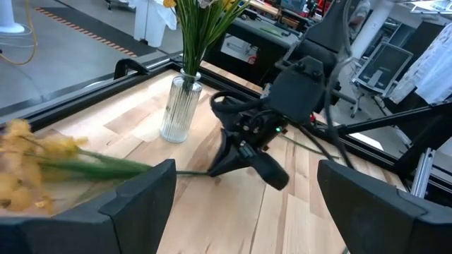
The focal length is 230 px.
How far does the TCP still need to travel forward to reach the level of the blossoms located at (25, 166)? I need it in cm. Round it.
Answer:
About 14 centimetres.
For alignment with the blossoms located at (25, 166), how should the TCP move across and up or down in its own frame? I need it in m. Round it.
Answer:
0.25 metres left; 0.08 metres down.
